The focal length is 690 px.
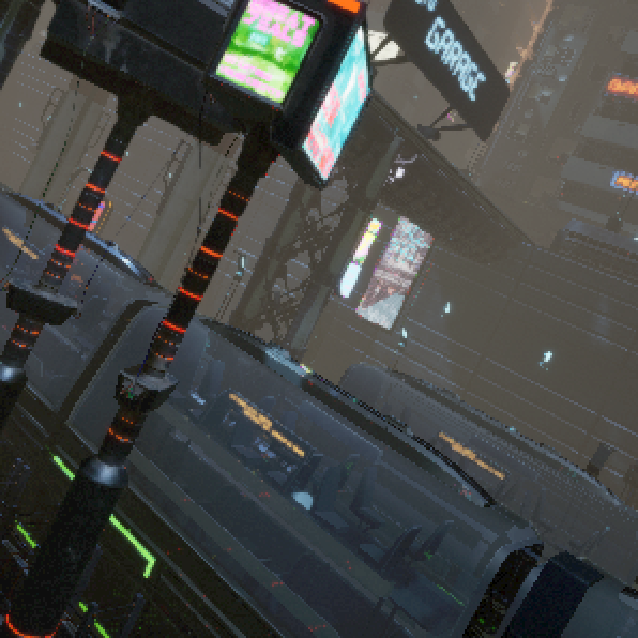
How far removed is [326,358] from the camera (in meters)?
39.4

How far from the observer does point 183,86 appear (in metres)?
8.54

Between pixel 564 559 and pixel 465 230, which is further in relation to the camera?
pixel 465 230

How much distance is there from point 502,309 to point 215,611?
2621 centimetres

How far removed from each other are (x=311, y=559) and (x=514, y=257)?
24.8 metres

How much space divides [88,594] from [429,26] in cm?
1561

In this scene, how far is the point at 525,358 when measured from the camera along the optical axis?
33.2 metres

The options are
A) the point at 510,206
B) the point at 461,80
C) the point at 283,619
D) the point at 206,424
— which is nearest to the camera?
the point at 283,619

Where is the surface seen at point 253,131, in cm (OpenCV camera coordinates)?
(-69, -202, 714)

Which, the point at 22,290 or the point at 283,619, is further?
the point at 283,619

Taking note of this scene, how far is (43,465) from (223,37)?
10.3 m

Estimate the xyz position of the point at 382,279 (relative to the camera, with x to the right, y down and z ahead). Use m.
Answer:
(3.57, -2.40, 38.31)

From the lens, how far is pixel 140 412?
748cm

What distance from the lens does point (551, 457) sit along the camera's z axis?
15916 mm

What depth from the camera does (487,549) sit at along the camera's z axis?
17049 millimetres

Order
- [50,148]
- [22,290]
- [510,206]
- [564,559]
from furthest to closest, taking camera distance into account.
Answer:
[510,206] → [50,148] → [22,290] → [564,559]

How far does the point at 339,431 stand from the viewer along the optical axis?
12820mm

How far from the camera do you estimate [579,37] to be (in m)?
45.7

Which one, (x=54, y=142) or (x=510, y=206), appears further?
(x=510, y=206)

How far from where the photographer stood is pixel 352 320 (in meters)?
38.7

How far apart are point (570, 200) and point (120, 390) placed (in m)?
40.9

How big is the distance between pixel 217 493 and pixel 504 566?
19.6 ft

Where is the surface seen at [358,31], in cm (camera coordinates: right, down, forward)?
(38, -279, 633)
